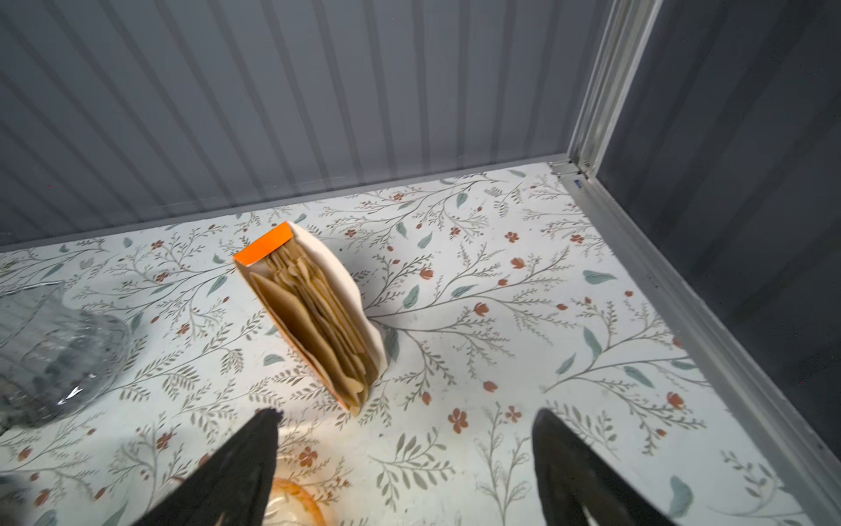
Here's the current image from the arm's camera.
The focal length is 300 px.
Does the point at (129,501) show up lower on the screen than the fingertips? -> yes
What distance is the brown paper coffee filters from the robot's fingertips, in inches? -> 6.4
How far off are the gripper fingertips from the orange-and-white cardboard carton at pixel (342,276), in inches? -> 6.6
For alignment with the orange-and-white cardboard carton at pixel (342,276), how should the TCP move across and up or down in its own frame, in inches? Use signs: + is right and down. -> -2.0, 1.5
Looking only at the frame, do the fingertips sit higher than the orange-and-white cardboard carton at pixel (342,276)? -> no
